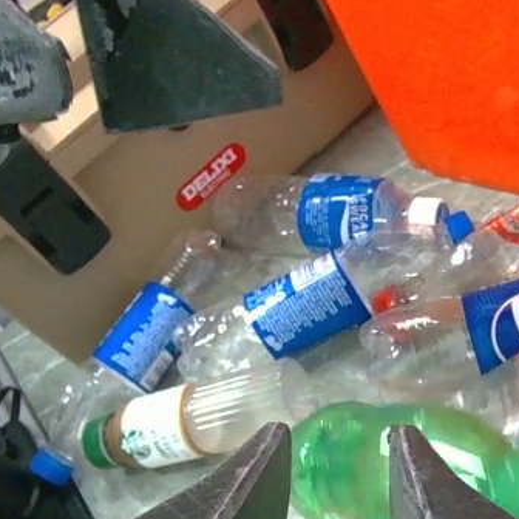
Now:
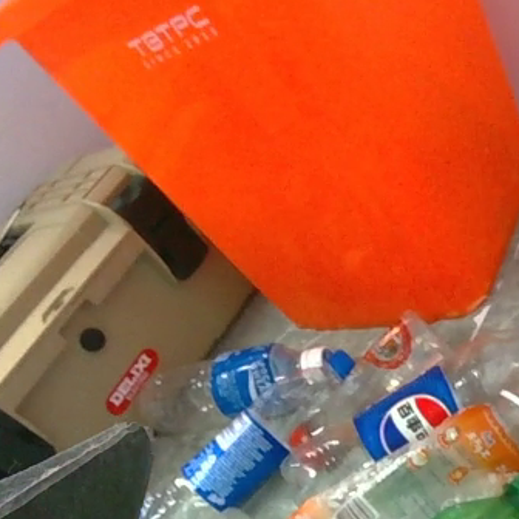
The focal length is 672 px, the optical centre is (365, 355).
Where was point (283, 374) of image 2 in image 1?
[385, 218]
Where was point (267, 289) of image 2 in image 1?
[390, 108]
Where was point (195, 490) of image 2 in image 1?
[252, 324]
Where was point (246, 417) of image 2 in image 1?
[331, 260]
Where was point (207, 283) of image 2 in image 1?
[322, 81]
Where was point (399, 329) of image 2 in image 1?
out of view
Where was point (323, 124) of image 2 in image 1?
out of view
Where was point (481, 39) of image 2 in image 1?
out of view
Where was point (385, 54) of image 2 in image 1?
out of view
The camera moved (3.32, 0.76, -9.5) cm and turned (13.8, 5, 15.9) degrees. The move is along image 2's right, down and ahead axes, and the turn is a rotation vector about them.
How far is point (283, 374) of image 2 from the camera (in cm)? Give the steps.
Match in image 1: (385, 218)
Lens distortion: small
Corrected for the turn = (385, 218) rotated by (-13.8, -5, -15.9) degrees = (311, 387)
Parallax in x = 311 - 283 = 28 px
Pixels from centre = 311 - 365 = -54 px
Depth = (focal length * move right - pixels from centre * move ahead) / parallax = (672 * 3.32 - (-54) * (-9.5)) / 28 = (2231.04 - 513) / 28 = 1718.04 / 28 = 61.4 cm
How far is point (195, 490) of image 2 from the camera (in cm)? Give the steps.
Match in image 1: (252, 324)
Lens distortion: small
Corrected for the turn = (252, 324) rotated by (-13.8, -5, -15.9) degrees = (206, 529)
Parallax in y = 529 - 490 = 39 px
Pixels from centre = 529 - 355 = 174 px
Depth = (focal length * move down - pixels from centre * move ahead) / parallax = (672 * 0.76 - 174 * (-9.5)) / 39 = (510.72 - (-1653)) / 39 = 2163.72 / 39 = 55.5 cm
